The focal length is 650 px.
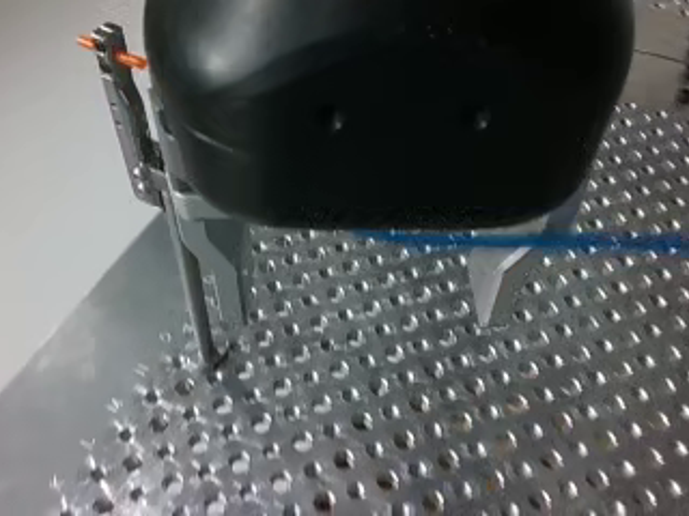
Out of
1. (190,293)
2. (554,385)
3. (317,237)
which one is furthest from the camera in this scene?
(317,237)

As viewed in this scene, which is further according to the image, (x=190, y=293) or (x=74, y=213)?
(x=74, y=213)

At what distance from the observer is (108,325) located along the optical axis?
31.3 cm

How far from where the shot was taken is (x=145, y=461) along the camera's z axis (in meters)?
0.273

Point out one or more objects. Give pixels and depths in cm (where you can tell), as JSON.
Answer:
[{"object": "clip post", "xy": [123, 97], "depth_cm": 19.3}, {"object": "cable", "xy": [606, 246]}]

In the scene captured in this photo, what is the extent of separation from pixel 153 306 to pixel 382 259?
0.396 ft

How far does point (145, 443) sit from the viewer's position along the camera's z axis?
0.910ft

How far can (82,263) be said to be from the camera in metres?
0.350

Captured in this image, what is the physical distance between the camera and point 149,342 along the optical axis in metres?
0.309

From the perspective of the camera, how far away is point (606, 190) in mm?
394

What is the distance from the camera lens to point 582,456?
0.288m

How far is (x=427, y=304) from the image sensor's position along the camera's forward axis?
33.3 cm

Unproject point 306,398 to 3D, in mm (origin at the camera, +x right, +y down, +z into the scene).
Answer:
(-17, 64, 296)

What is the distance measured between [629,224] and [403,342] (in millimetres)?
156

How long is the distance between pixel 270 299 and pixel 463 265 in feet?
0.343

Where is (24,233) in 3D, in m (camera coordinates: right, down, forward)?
(-0.180, -0.014, 0.362)

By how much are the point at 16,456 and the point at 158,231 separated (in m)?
0.135

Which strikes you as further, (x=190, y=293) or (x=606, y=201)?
(x=606, y=201)
